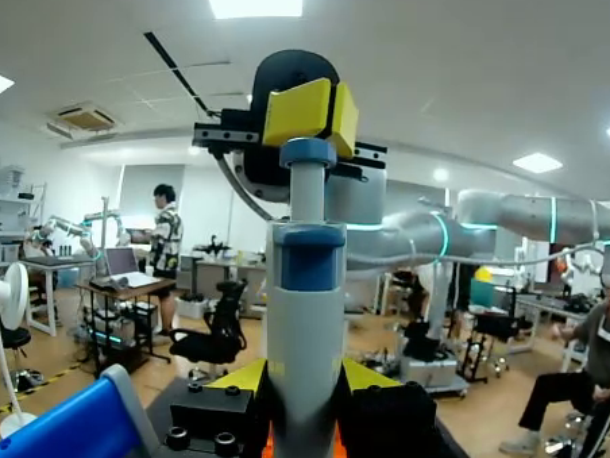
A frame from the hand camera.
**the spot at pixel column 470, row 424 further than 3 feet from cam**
yes

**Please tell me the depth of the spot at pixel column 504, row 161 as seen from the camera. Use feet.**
11.6

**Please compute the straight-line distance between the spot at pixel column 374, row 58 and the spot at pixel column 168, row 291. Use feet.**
9.2

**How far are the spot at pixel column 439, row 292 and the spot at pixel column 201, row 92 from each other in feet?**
10.0

